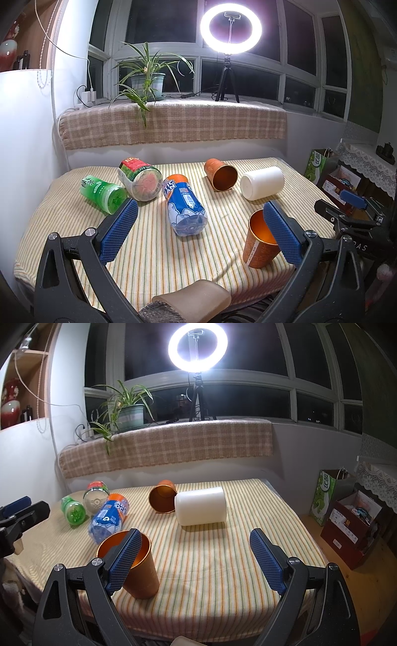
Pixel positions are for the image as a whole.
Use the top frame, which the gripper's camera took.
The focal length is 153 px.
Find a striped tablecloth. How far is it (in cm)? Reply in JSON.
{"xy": [154, 251], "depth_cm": 21.1}
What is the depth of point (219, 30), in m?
0.471
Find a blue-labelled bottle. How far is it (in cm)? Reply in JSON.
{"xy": [185, 203], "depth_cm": 24.0}
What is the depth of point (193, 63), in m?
1.083
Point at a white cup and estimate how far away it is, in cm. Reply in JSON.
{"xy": [261, 182], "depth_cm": 31.3}
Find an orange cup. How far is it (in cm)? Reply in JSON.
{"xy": [259, 242], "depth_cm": 15.5}
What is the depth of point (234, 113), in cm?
51.2
